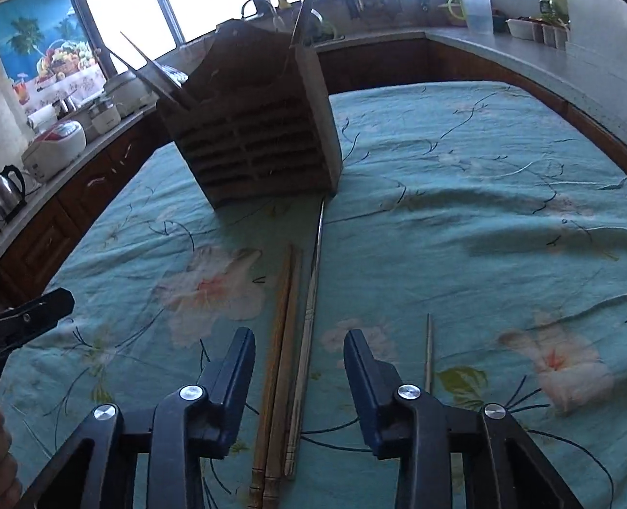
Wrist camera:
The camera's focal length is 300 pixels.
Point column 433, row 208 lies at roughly 22 cm from the camera.
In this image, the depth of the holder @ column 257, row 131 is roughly 24 cm.
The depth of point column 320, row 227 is 24 cm.
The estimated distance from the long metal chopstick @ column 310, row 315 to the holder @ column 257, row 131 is 16 cm.
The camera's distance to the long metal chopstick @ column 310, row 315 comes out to 18 cm.
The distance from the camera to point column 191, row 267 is 25 cm.
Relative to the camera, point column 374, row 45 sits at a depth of 100 cm.
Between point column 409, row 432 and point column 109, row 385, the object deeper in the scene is point column 109, row 385.
